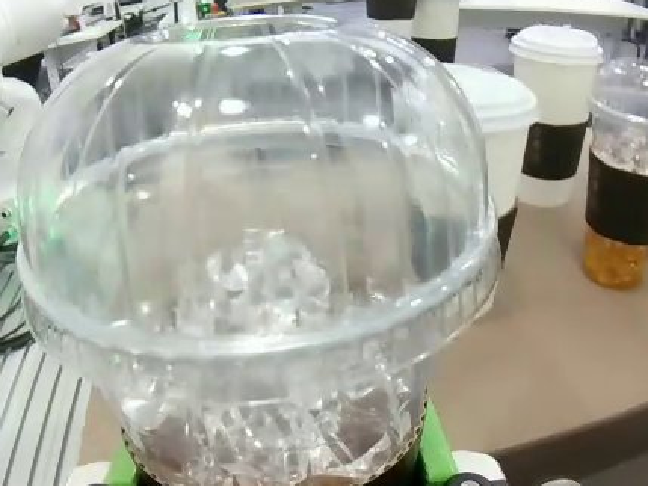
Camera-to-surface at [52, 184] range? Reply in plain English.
In this image, the depth of the surface at [52, 184] is roughly 0.076 m.
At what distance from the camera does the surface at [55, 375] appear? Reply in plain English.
The camera depth at the surface at [55, 375] is 0.561 m.
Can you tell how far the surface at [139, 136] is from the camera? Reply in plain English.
The surface at [139, 136] appears at a camera distance of 0.072 m.
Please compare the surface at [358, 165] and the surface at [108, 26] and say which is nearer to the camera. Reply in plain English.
The nearer to the camera, of the surface at [358, 165] and the surface at [108, 26], is the surface at [358, 165].
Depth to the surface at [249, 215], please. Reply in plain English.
In camera coordinates, the surface at [249, 215] has a depth of 0.071 m.
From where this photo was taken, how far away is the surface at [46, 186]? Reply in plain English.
Seen from the camera, the surface at [46, 186] lies at a depth of 0.077 m.
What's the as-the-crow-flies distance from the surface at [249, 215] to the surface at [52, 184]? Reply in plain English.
The distance separating the surface at [249, 215] and the surface at [52, 184] is roughly 0.033 m.
